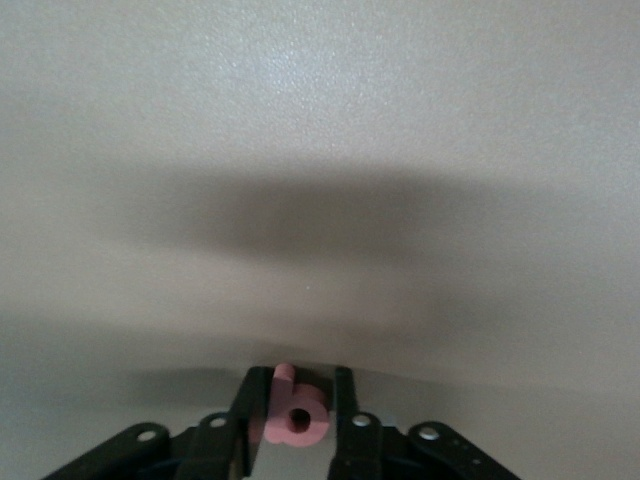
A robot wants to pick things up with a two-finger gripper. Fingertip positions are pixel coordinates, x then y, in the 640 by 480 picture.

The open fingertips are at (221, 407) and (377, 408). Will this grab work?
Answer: Yes

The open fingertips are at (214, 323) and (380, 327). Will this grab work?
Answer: No

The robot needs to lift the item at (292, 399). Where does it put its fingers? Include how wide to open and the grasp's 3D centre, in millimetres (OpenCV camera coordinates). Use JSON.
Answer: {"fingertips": [[243, 401], [355, 404]], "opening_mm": 45, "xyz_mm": [-10, 64, 157]}

